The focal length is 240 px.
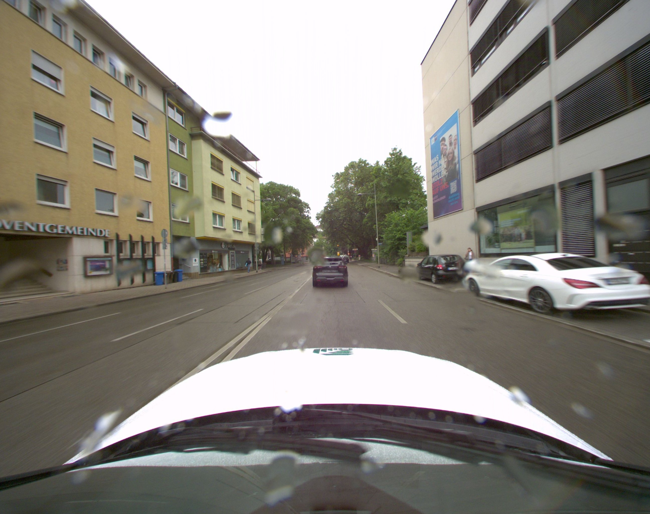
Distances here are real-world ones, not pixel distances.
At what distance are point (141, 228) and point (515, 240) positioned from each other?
911 inches

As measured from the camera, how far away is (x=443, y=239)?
1923cm

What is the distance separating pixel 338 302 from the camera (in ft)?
26.2

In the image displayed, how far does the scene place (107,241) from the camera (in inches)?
590

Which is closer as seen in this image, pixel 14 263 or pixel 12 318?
pixel 12 318

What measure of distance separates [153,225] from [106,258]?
4181mm

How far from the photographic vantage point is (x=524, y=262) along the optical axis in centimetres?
638

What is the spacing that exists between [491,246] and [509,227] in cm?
278

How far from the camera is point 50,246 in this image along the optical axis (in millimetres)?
13457

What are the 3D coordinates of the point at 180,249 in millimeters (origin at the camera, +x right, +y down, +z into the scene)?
(-13276, -528, 21702)

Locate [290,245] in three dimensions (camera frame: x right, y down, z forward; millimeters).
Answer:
(-10745, -2794, 67144)

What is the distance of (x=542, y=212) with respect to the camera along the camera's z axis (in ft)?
50.4

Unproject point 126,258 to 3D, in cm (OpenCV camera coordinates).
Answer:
(-1297, 16, 1553)

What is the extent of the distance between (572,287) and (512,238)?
8.93m

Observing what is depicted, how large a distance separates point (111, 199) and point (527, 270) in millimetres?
21706

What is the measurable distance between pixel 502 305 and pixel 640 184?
606cm

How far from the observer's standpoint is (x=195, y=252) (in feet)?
72.9

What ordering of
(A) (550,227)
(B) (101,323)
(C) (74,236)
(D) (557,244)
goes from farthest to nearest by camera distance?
(C) (74,236) → (A) (550,227) → (D) (557,244) → (B) (101,323)

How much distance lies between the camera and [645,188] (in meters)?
7.50

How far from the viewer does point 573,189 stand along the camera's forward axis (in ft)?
32.6

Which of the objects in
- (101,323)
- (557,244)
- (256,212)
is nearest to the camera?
(101,323)

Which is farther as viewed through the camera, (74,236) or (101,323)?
(74,236)
